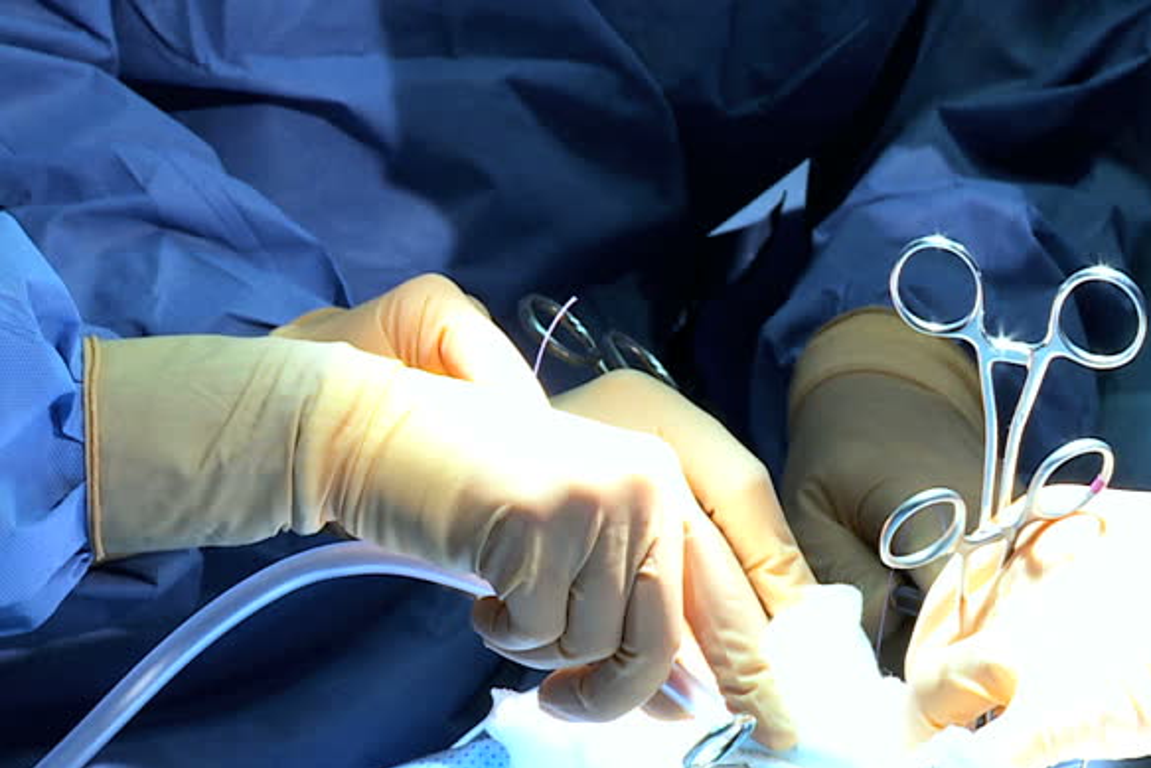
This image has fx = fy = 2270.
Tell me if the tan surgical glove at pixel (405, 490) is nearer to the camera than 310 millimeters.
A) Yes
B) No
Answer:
B) No
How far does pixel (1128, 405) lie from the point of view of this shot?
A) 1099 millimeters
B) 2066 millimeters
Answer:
A) 1099 millimeters
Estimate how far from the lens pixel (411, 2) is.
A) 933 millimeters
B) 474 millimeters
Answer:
A) 933 millimeters
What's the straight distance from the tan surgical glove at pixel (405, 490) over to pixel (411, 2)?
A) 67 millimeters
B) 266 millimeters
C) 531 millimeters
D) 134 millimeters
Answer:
B) 266 millimeters
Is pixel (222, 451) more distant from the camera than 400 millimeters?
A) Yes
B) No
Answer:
A) Yes
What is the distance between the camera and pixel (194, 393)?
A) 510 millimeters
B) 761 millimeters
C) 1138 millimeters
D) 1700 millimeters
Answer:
B) 761 millimeters
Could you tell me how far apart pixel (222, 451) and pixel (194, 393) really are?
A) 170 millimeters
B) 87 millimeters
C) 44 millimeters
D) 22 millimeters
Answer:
D) 22 millimeters
